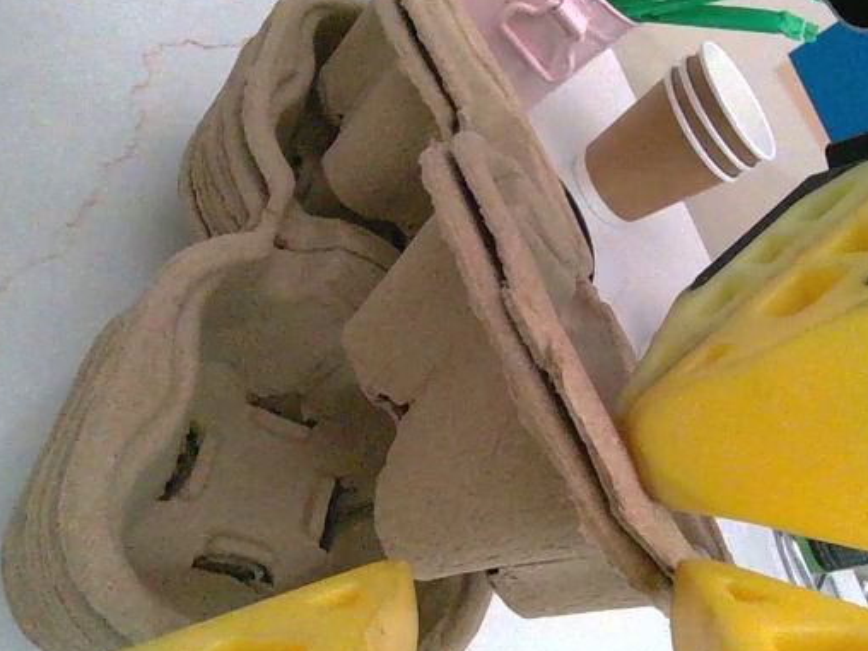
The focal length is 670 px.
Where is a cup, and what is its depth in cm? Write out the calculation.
Pixel: (696, 130)
Edges: (584, 194), (753, 91)
Size in the image = sqrt((753 - 584)^2 + (194 - 91)^2) = 198 px
Physical size ≈ 13.4 cm
Depth = focal length * physical size / size in the image = 670 * 13.4 / 198 = 45.3 cm
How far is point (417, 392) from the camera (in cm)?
12.5
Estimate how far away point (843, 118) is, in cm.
60.4
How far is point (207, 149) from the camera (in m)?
0.181
